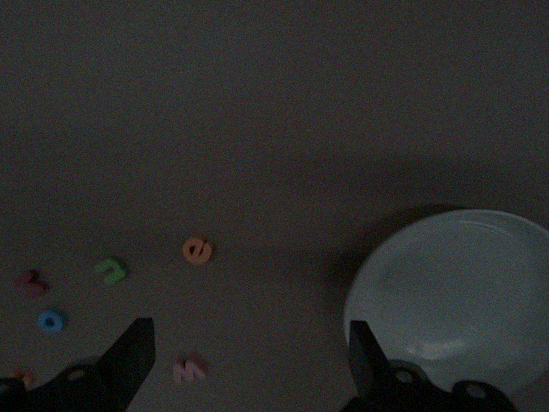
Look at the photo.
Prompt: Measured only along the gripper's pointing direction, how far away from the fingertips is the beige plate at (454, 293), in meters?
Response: about 0.135 m

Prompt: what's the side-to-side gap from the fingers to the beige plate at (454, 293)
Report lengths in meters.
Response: 0.176 m to the right

